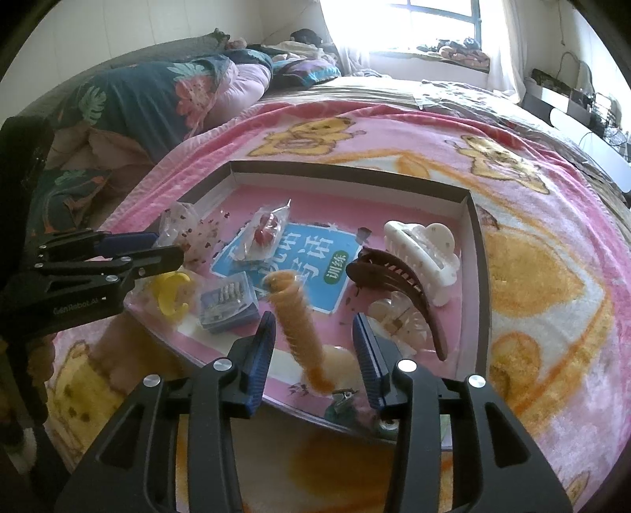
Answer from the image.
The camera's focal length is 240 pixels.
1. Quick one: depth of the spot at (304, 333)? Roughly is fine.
11 centimetres
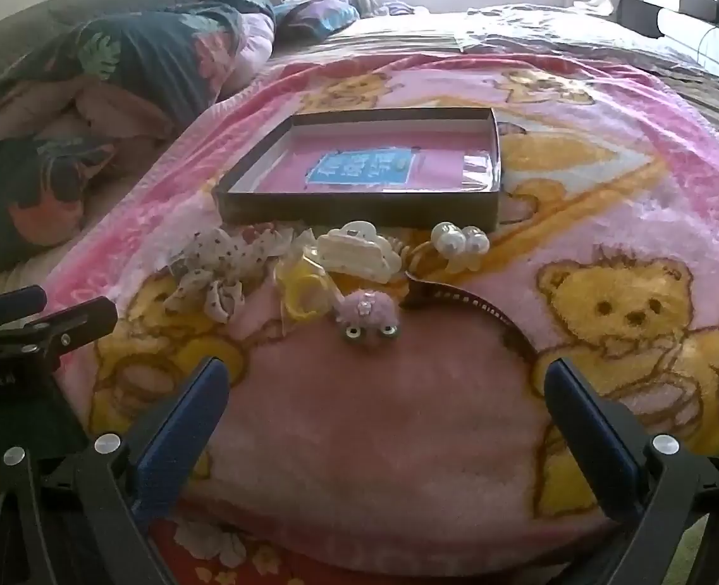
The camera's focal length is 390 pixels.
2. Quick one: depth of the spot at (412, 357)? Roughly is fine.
26 centimetres
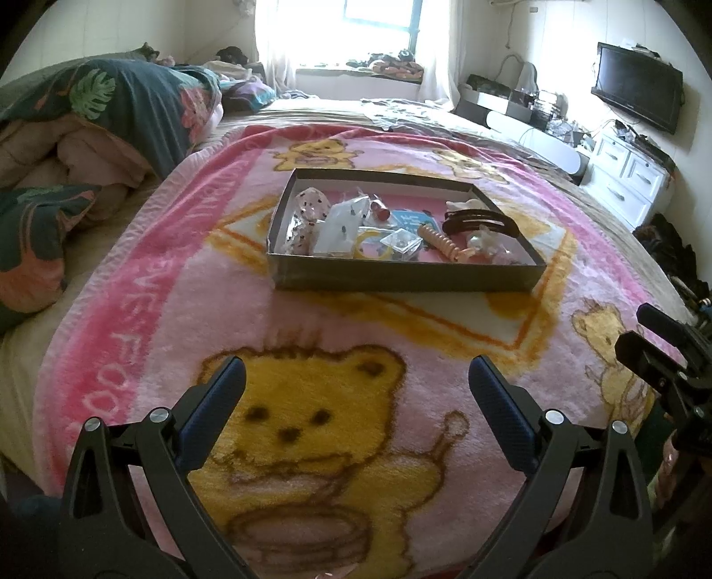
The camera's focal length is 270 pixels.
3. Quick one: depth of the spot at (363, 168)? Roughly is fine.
50 centimetres
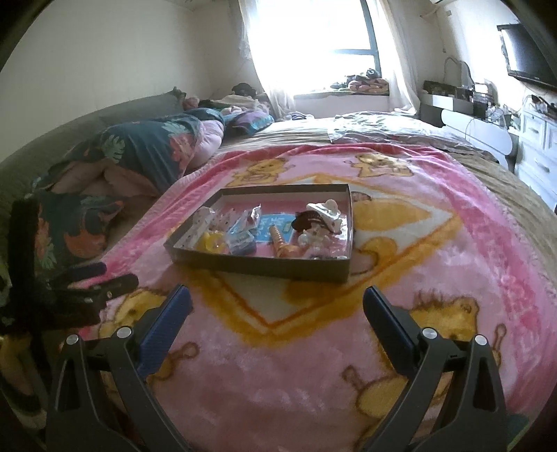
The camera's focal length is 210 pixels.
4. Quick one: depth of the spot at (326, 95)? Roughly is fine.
238 centimetres
